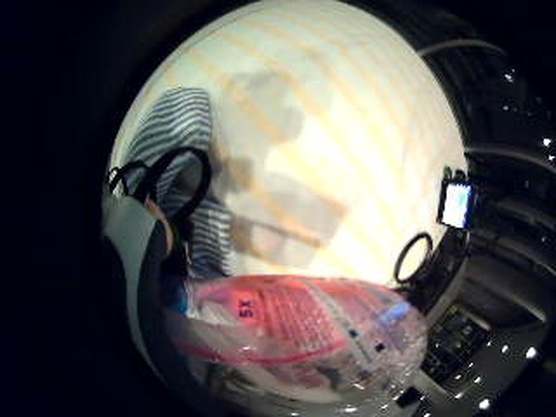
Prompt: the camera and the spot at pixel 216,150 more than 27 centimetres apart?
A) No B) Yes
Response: A)

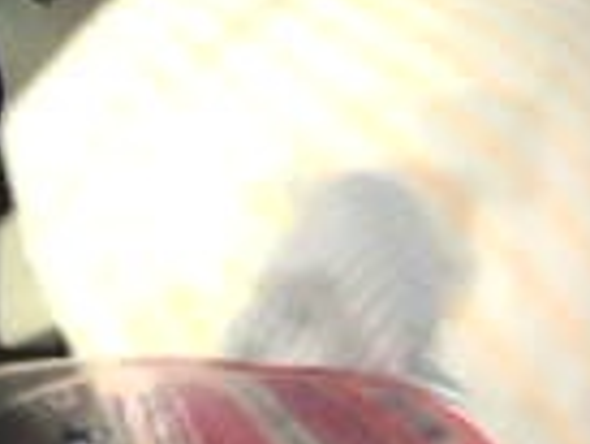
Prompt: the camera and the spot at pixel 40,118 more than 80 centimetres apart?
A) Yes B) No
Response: B)

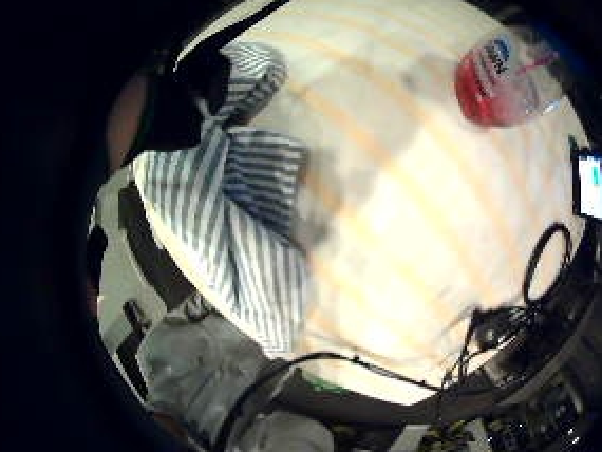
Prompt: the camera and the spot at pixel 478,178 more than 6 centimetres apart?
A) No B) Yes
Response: B)

